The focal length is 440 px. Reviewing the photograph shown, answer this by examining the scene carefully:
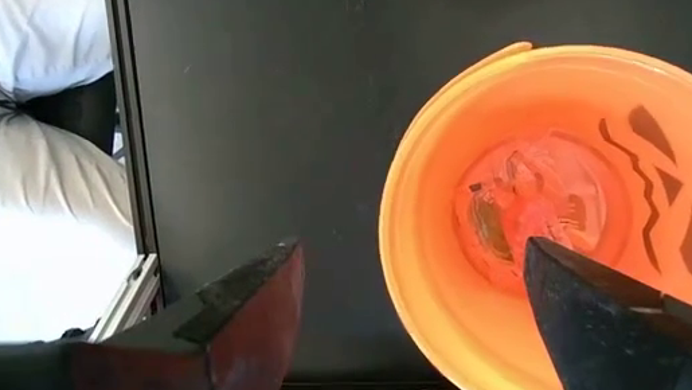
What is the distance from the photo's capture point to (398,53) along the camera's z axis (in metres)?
0.295

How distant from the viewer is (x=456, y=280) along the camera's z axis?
0.233 meters

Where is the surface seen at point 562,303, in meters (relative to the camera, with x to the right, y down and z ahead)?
(0.043, 0.022, 0.085)

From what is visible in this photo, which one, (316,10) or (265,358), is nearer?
(265,358)

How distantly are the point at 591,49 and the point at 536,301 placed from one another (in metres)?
0.106

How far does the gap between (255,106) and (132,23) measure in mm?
135

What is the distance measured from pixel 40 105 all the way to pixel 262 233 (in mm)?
642

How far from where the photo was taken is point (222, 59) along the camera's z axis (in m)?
0.340

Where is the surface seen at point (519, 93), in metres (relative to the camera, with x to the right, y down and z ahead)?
(0.079, -0.046, 0.192)

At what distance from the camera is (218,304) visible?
7.2 centimetres

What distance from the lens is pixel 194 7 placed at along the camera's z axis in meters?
0.346

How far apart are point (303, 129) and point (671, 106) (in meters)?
0.225

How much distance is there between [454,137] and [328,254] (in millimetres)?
148

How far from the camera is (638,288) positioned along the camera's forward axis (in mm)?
73

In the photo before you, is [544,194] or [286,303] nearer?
[286,303]

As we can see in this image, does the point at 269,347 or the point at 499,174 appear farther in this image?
the point at 499,174

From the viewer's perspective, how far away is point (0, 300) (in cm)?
127.7

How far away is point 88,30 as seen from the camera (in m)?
0.628

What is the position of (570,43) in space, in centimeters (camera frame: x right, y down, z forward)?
(14.0, -9.4, 26.0)

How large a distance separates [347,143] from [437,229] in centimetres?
10.4

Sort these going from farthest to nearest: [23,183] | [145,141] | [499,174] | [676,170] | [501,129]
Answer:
[23,183] → [145,141] → [499,174] → [501,129] → [676,170]

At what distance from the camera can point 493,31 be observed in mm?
275

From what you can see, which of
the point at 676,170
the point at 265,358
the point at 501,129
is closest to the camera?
the point at 265,358
